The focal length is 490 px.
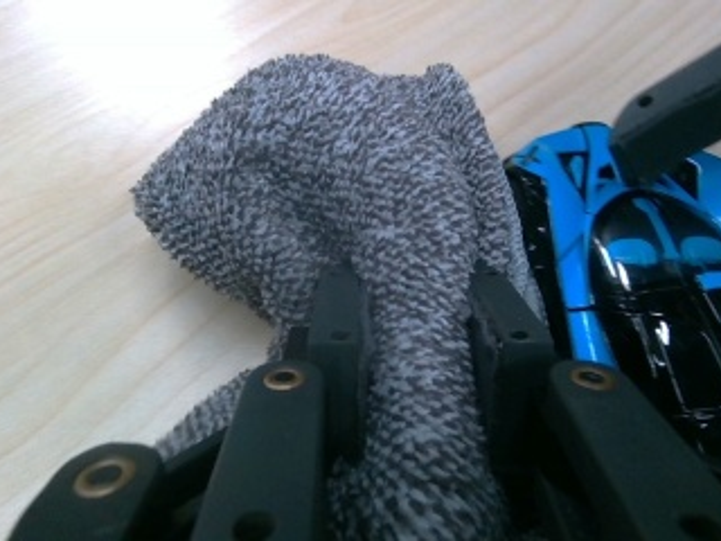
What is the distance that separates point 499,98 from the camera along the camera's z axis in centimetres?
16.9

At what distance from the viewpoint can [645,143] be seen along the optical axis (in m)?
0.11

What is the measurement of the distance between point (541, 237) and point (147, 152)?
115 mm

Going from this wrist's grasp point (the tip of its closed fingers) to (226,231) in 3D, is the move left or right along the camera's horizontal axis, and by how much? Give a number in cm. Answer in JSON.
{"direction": "left", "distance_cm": 3.4}

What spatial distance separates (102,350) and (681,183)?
0.15m

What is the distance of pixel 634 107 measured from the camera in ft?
0.36

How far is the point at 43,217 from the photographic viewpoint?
5.31 inches

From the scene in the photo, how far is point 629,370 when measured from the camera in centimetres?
9.6

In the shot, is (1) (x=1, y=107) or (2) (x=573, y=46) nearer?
(1) (x=1, y=107)

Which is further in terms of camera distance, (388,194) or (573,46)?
(573,46)

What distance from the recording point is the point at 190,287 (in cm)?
12.9

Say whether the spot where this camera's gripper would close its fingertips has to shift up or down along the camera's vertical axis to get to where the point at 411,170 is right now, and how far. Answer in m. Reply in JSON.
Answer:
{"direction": "up", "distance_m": 0.025}

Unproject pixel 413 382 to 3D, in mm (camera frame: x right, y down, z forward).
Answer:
(8, 17, 72)

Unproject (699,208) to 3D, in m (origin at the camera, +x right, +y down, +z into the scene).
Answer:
(0.085, -0.016, 0.122)

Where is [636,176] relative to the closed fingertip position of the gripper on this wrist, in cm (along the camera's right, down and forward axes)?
(5.8, -3.0, 0.5)

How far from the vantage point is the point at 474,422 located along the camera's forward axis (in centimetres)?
7.2

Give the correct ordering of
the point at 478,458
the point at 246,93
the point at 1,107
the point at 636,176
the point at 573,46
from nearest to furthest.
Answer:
the point at 478,458 → the point at 246,93 → the point at 636,176 → the point at 1,107 → the point at 573,46

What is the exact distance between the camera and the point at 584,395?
6.1 cm

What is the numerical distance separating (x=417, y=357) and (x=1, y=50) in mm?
179

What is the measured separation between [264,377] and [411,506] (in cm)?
2.6

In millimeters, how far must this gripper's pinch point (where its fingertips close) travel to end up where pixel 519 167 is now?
48

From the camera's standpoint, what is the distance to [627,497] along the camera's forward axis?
0.155 feet

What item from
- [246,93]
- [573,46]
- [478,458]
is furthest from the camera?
[573,46]

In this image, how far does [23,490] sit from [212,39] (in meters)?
0.15

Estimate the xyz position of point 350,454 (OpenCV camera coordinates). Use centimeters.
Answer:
(-0.1, 2.7, 7.1)

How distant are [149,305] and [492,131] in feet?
0.39

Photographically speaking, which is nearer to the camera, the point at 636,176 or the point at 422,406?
the point at 422,406
